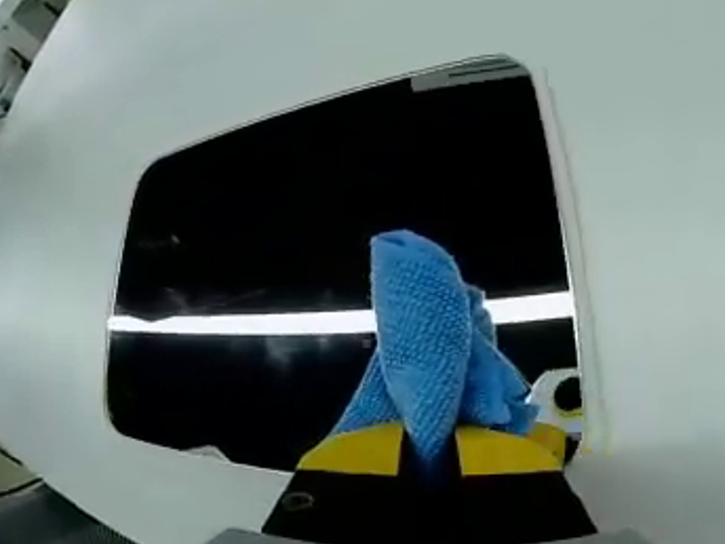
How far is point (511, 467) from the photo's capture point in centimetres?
8.3

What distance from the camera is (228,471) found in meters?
0.165

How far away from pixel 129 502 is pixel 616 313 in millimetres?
245

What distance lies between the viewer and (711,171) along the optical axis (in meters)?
0.118

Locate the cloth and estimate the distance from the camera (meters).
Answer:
(433,338), 0.109 meters

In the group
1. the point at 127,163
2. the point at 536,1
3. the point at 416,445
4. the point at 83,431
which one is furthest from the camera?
the point at 127,163

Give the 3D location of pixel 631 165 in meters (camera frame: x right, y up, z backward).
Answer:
(0.095, 0.036, -0.132)

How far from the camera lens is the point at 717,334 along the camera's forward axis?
0.106 m

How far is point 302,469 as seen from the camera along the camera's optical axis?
8.6 cm

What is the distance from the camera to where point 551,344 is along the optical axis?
4.92 inches

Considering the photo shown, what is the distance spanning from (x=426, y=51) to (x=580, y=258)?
121mm

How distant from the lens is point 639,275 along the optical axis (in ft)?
0.403

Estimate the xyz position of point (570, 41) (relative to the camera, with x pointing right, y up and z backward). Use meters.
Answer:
(0.088, 0.098, -0.156)

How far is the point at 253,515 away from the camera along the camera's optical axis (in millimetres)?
157

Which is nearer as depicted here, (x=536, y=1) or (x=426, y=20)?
(x=536, y=1)

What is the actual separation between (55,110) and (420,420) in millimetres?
544

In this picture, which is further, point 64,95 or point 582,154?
point 64,95

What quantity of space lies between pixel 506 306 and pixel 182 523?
0.176 meters
